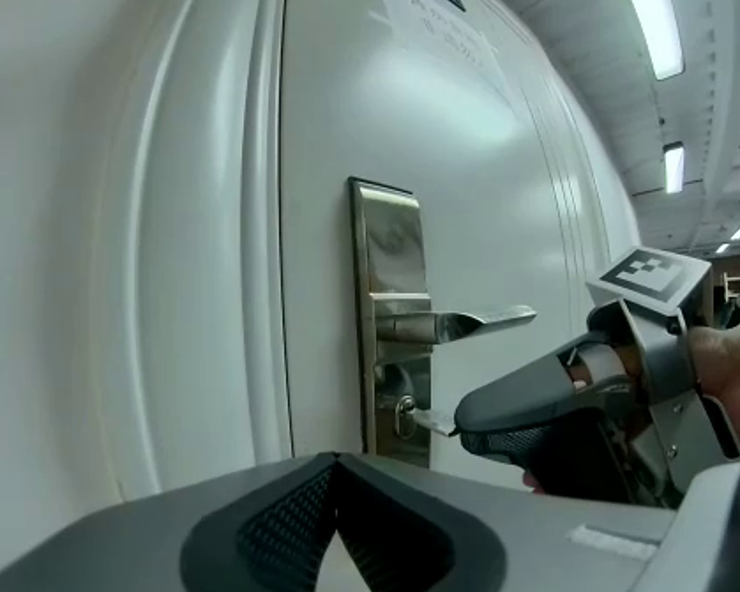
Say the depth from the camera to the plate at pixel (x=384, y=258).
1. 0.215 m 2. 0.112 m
1. 0.215 m

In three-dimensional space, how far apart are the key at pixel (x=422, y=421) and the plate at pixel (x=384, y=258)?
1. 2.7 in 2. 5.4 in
2. 5.4 in

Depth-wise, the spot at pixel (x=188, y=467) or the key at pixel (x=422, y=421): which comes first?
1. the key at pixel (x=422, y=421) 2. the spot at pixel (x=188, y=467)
2. the spot at pixel (x=188, y=467)

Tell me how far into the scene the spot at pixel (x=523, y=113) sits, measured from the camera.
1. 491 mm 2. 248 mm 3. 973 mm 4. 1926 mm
1. 491 mm

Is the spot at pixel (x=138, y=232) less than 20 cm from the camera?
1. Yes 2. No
1. Yes

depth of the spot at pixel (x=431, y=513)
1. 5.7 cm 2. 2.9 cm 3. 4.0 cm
1. 5.7 cm

